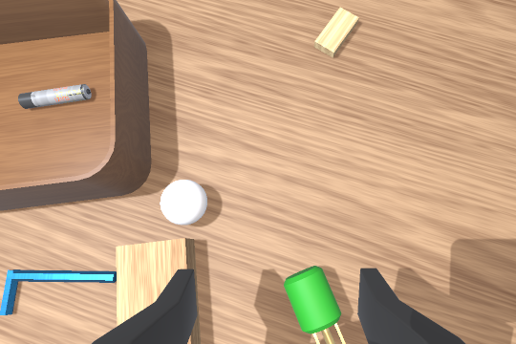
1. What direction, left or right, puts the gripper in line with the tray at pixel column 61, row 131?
left
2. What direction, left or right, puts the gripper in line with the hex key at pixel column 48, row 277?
left
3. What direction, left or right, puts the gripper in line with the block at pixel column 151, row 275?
left
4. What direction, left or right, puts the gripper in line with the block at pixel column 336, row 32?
right
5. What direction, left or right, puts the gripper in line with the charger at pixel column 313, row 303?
right
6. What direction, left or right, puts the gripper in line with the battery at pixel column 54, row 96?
left
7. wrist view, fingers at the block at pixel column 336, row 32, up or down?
up
